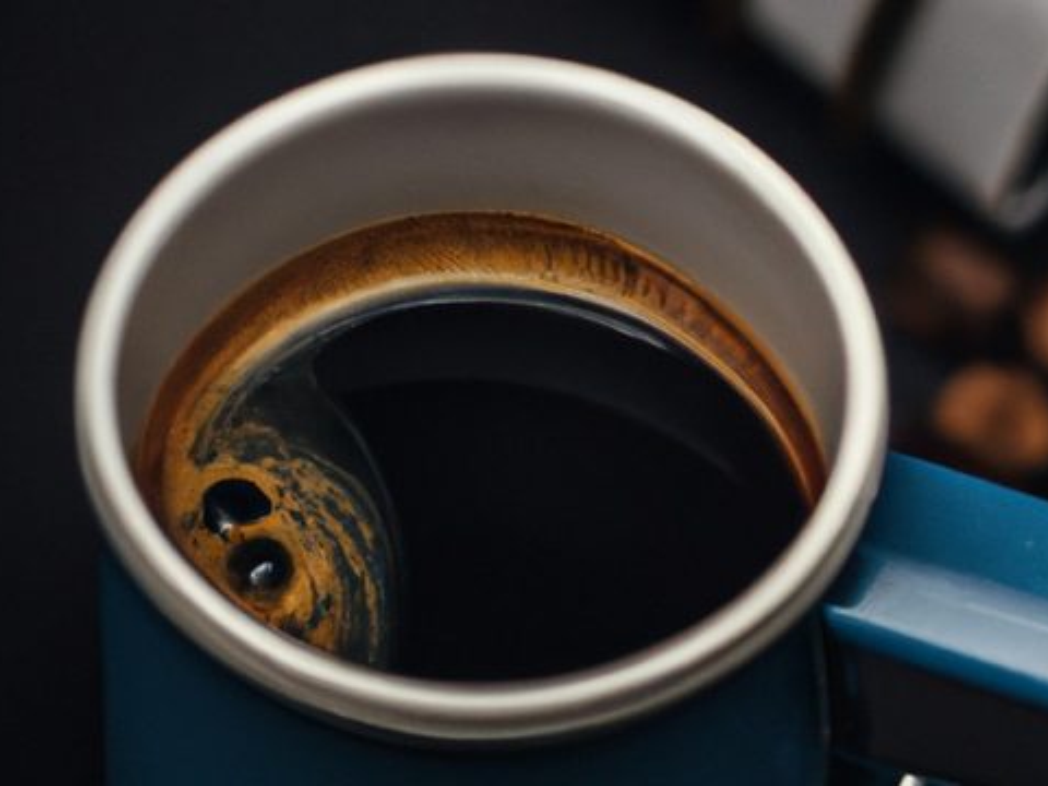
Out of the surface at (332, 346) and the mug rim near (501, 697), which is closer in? The mug rim near (501, 697).
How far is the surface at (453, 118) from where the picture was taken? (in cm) Approximately 30.3 centimetres.
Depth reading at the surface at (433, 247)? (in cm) Approximately 32.5 centimetres.
